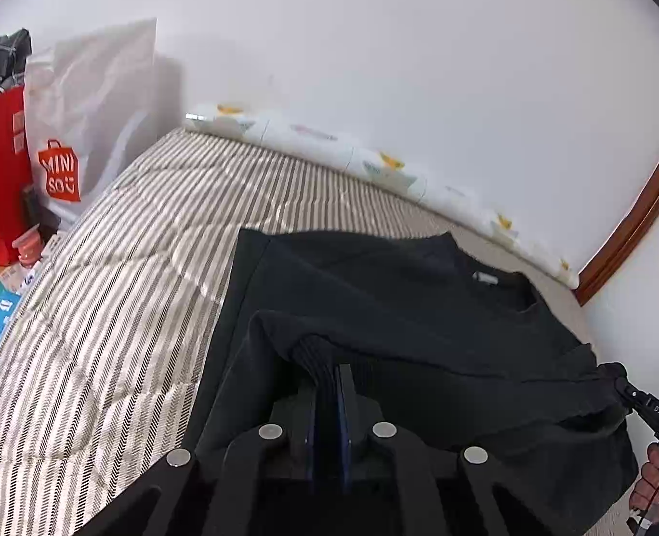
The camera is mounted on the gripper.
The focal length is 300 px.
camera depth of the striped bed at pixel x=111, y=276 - 15.2 cm
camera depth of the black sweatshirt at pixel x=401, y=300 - 23.1 cm
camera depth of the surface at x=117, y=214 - 18.8 cm
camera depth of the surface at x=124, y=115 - 26.4 cm
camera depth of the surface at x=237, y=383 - 11.5 cm
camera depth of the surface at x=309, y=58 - 30.5 cm
